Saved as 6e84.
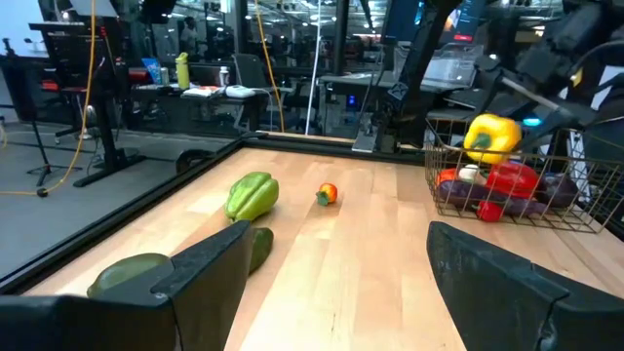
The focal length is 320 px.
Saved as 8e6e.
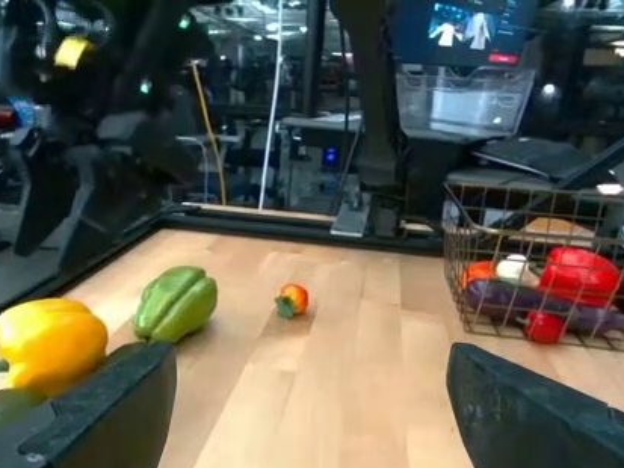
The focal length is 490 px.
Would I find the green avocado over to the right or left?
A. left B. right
A
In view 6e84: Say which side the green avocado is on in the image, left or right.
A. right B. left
B
